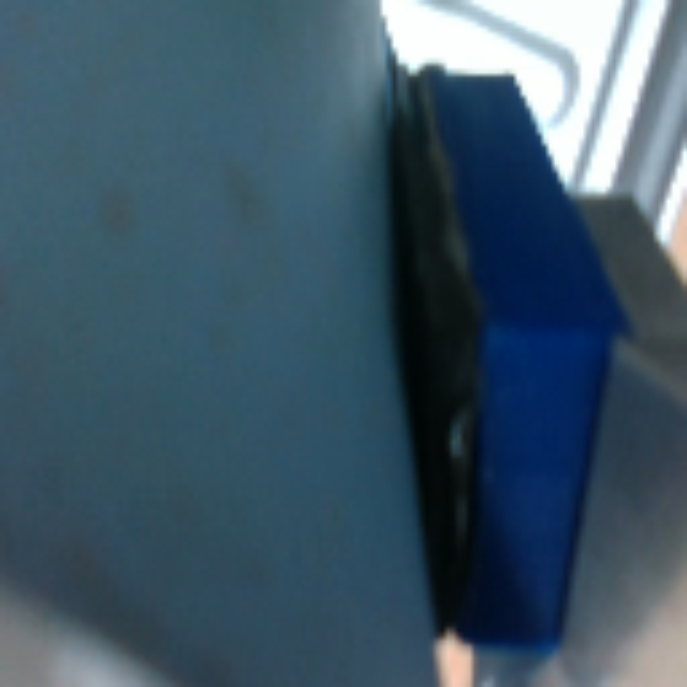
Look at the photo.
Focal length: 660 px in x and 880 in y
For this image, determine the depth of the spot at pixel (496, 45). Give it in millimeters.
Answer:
247
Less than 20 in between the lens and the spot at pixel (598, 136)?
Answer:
Yep.
